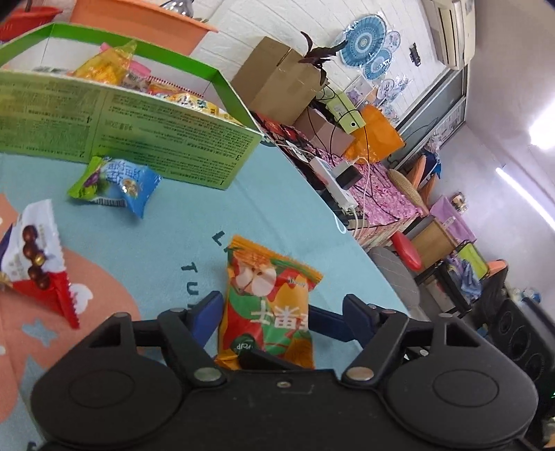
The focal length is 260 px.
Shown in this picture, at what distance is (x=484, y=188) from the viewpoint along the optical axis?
106.33 inches

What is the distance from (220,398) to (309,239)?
9.31 inches

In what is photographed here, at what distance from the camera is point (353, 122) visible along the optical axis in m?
0.908

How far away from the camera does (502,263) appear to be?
7.599 feet

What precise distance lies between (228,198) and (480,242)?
148.56 inches

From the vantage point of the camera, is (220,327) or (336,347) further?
(336,347)

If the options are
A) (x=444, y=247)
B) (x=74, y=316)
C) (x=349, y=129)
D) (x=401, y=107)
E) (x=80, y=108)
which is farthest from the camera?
(x=444, y=247)

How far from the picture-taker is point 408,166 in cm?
257.0

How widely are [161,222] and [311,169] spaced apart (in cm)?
58.2

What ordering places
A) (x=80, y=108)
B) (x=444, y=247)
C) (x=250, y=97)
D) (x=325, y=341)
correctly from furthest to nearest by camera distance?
1. (x=444, y=247)
2. (x=250, y=97)
3. (x=325, y=341)
4. (x=80, y=108)

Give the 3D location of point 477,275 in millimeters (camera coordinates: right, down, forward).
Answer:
(1758, 343, 1858)

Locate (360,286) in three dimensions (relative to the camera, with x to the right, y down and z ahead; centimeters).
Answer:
(8.8, 5.6, 28.4)

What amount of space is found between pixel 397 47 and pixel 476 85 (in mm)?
1486

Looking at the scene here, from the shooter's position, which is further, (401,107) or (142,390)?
(401,107)

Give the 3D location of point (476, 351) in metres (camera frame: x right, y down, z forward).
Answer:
(0.059, 0.035, 0.057)

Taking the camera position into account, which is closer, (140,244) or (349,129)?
(140,244)

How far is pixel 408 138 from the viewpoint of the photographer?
2.150 m

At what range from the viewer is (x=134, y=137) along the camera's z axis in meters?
0.157

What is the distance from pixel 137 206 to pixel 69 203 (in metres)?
0.052

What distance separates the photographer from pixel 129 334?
0.074m

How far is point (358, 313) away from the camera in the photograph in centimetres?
12.4

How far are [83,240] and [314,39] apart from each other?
101.8 cm

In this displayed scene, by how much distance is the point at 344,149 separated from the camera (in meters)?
1.089
